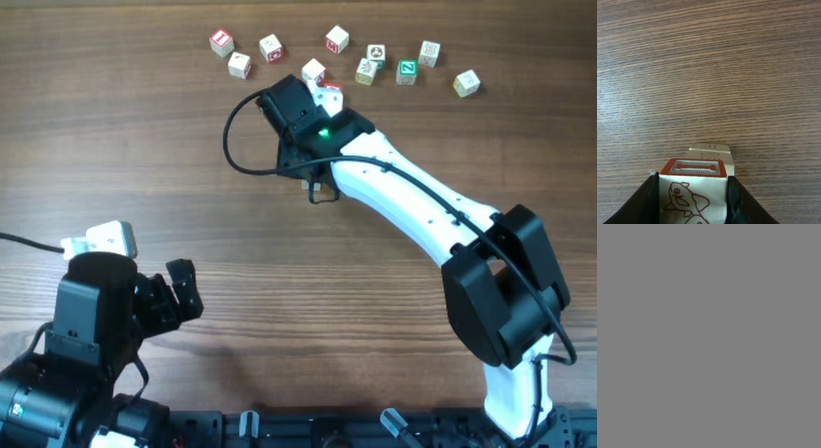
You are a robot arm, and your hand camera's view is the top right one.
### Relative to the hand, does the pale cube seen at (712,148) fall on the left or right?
right

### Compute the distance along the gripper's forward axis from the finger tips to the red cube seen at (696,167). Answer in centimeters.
0.6 centimeters

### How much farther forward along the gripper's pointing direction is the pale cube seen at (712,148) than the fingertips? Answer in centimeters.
6.0 centimeters

